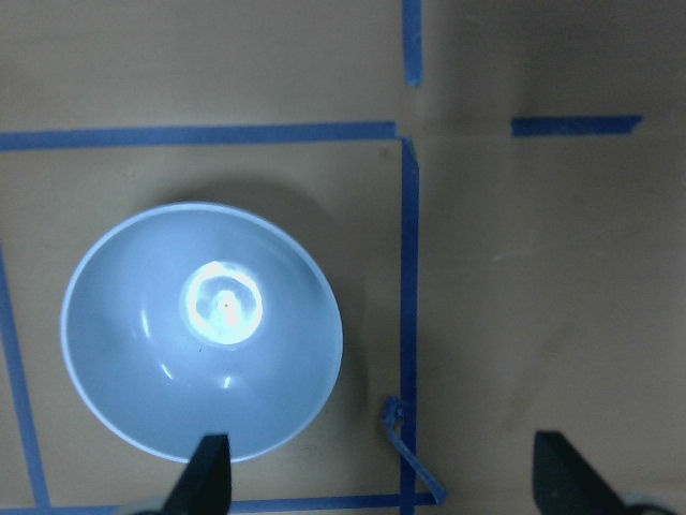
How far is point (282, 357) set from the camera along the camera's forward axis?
0.963ft

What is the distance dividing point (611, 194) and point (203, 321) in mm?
249

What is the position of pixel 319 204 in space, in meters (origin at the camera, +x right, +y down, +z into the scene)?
(-0.016, -0.030, 0.281)

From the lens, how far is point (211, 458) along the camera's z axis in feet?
0.419

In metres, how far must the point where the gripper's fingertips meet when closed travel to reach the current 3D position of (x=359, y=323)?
0.142

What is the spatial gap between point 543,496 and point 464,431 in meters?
0.190

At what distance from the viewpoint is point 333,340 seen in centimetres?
26.4

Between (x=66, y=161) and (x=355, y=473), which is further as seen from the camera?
(x=355, y=473)

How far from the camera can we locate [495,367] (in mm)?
309

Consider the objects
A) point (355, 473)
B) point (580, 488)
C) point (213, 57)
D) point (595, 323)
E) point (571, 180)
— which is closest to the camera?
point (580, 488)

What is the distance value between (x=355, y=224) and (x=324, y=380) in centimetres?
8.8

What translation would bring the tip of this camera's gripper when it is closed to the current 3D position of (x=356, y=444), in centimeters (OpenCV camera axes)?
(-0.6, 6.3, 16.1)

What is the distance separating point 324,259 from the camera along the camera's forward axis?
0.290 meters

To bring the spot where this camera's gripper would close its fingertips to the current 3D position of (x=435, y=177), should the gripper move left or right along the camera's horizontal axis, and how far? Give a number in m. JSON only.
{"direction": "right", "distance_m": 0.038}

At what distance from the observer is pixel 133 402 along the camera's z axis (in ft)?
0.897

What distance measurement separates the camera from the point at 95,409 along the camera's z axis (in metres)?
0.258

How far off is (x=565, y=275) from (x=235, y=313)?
0.648ft

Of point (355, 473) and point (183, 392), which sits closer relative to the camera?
point (183, 392)

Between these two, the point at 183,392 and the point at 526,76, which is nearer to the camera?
the point at 526,76

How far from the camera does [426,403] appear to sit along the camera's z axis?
315 millimetres

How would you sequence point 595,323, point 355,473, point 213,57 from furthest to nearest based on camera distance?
1. point 355,473
2. point 595,323
3. point 213,57

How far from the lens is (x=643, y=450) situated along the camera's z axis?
12.87 inches

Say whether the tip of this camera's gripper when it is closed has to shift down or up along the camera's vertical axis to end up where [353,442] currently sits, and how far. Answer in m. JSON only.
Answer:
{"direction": "down", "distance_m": 0.062}

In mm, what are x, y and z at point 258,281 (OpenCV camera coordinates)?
(-51, 14, 287)

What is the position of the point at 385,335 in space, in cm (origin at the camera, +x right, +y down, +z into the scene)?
(2.3, 4.8, 30.3)

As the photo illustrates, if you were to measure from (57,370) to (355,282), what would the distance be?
0.628 feet
